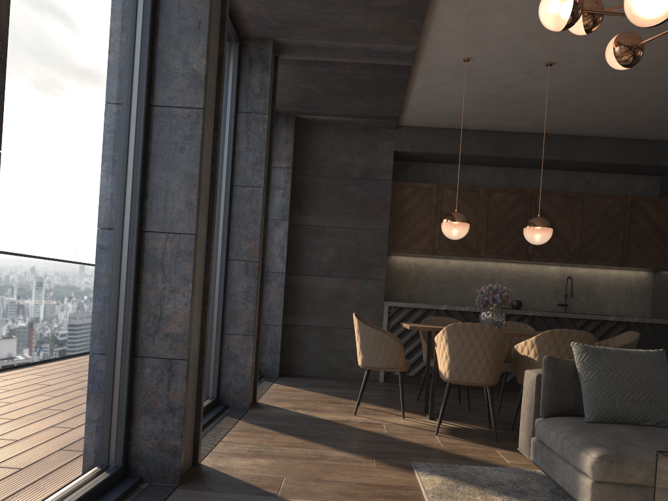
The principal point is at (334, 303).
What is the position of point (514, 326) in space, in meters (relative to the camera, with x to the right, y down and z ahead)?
(1.77, 0.23, 5.65)

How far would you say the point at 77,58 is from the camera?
2118 mm

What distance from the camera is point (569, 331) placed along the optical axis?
405 cm

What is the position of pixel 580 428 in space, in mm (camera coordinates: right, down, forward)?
(1250, 633, 2917)

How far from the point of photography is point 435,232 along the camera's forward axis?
699 centimetres

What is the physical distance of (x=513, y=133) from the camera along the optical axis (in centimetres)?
682

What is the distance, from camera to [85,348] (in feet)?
7.64

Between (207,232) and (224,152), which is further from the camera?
(224,152)

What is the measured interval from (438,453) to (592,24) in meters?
2.57

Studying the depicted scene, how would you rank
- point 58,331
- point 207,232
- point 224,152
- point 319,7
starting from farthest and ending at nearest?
point 224,152, point 319,7, point 207,232, point 58,331

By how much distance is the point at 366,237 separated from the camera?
22.6 feet

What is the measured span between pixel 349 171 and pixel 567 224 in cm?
271

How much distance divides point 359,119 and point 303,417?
367 cm

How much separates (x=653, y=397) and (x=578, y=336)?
1.07 m

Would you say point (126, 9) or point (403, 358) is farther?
point (403, 358)

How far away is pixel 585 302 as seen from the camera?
7.29m

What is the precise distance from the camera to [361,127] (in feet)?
22.5

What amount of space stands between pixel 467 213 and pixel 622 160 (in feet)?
6.18

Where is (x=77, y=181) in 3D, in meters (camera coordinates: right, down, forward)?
(-0.97, -0.46, 2.18)

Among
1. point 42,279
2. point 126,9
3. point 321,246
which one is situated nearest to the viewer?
point 42,279

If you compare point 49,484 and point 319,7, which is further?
point 319,7

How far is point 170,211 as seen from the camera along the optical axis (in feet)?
9.03

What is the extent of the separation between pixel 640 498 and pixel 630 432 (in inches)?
15.2
